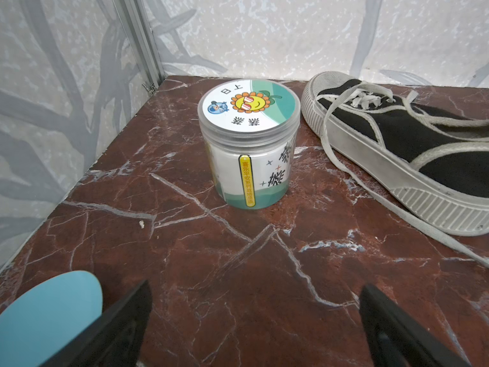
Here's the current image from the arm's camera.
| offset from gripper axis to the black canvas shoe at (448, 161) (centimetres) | right 15.6 / up 1.9 |
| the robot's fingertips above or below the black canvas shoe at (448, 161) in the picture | below |
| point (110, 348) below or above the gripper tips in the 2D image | below |
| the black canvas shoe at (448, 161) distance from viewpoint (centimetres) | 17.1 |
